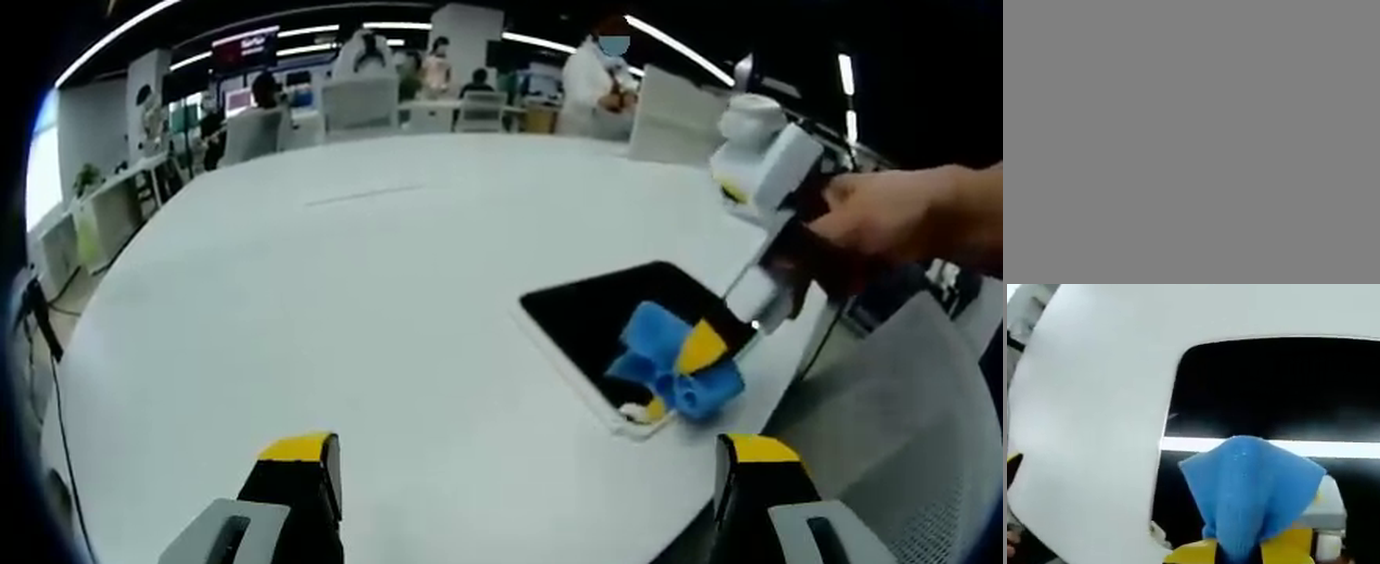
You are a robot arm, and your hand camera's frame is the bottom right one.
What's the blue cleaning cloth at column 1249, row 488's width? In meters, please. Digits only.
0.054
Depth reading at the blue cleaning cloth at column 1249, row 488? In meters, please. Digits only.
0.100
